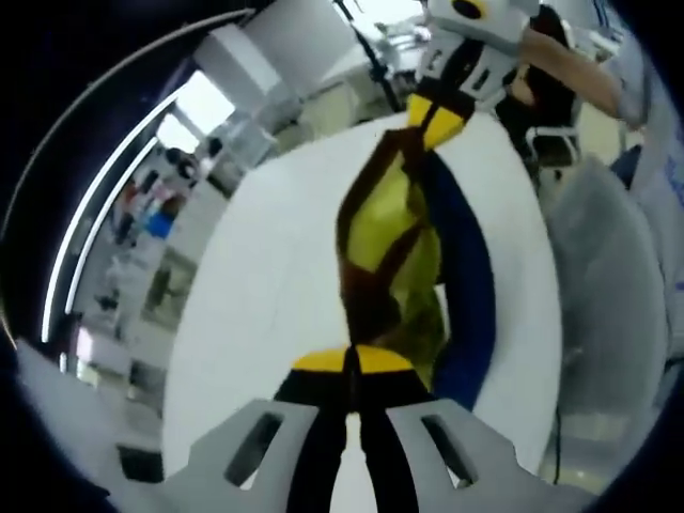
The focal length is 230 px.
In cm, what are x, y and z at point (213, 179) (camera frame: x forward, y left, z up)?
(261.8, 188.5, 99.2)

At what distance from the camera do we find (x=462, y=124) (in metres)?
0.14

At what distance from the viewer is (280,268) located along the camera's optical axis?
0.58 metres

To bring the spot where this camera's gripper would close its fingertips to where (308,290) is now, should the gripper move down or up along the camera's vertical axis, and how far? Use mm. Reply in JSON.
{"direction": "down", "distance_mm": 37}

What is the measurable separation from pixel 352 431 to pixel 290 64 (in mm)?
5519

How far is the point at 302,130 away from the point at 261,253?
9.946ft

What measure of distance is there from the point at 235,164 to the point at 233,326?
1.95 metres

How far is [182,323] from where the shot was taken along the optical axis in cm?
73.2

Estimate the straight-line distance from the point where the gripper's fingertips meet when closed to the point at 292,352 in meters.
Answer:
0.37

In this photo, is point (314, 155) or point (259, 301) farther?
point (314, 155)

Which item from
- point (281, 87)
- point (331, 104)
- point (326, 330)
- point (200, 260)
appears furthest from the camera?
point (331, 104)

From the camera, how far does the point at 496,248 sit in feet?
1.11

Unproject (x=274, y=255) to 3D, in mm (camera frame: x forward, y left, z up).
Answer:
(621, 215, -14)

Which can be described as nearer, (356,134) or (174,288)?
(356,134)

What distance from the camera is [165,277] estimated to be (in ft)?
7.32

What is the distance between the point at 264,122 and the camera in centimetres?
286.3

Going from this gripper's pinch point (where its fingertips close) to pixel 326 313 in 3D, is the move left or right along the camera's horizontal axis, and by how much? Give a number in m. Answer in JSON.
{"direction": "left", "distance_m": 0.044}

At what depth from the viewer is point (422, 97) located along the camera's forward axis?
0.495 ft

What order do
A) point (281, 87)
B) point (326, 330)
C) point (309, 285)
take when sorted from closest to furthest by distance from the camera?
point (326, 330) → point (309, 285) → point (281, 87)

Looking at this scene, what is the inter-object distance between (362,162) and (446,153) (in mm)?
247

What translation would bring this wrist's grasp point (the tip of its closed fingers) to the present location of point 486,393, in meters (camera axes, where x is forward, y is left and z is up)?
(0.113, -0.202, -0.158)

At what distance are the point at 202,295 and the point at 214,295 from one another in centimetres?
10.5

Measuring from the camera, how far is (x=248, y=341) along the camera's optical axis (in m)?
0.51

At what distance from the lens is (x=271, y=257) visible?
62.3 cm

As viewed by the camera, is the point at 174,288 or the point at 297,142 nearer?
the point at 174,288

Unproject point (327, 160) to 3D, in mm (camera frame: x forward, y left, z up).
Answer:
(745, 77, 313)

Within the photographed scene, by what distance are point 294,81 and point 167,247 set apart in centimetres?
436.0
